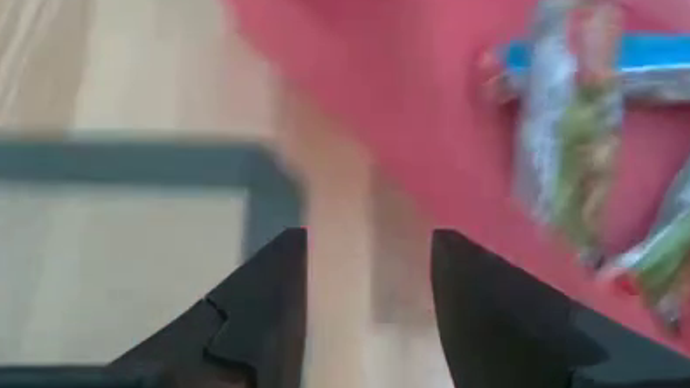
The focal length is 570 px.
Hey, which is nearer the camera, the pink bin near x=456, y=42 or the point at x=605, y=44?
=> The point at x=605, y=44.
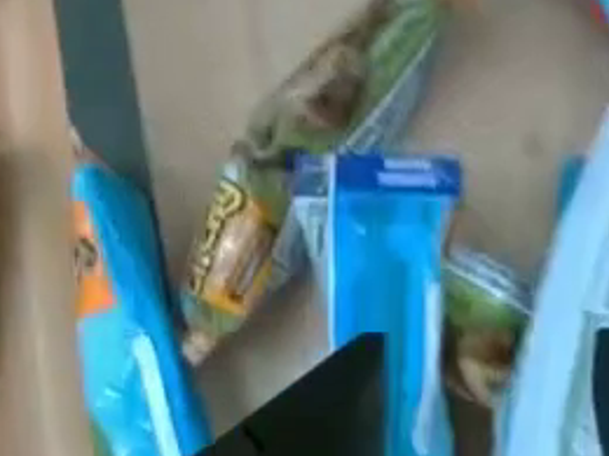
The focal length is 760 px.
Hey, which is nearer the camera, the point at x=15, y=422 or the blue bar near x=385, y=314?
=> The blue bar near x=385, y=314.
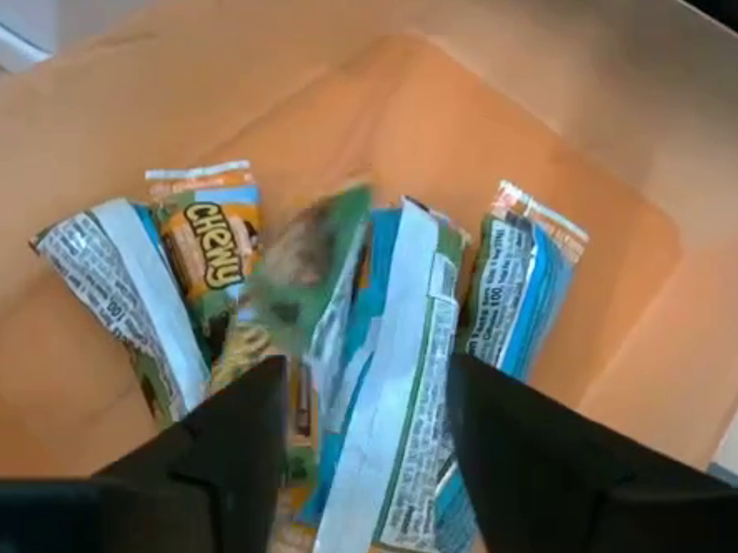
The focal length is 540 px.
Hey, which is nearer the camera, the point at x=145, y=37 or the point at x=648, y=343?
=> The point at x=145, y=37.
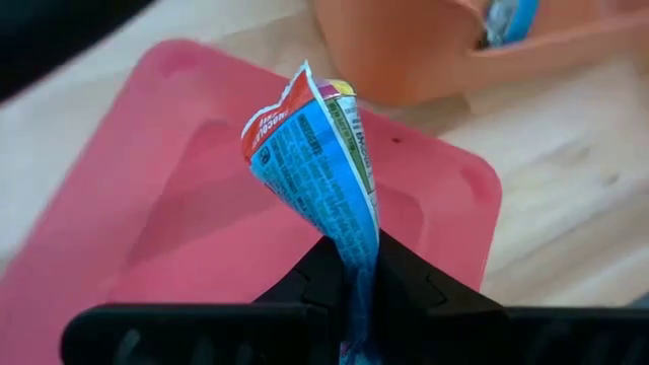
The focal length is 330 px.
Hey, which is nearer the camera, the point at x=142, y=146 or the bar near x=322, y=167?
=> The bar near x=322, y=167.
